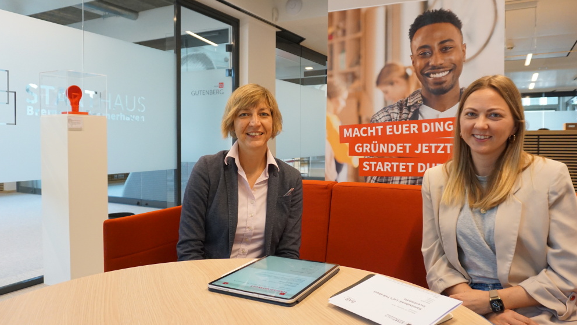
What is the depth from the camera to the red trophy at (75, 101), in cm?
283.6
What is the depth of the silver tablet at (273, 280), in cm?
110.6
